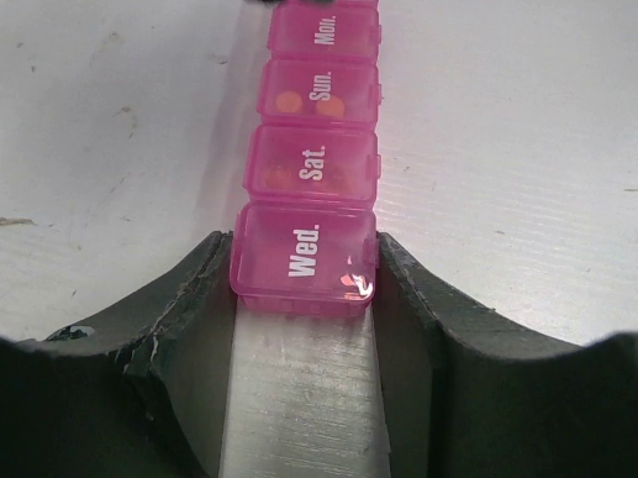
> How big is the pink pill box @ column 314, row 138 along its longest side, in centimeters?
Roughly 3.9 cm
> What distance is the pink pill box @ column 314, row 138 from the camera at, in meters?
Roughly 0.151 m
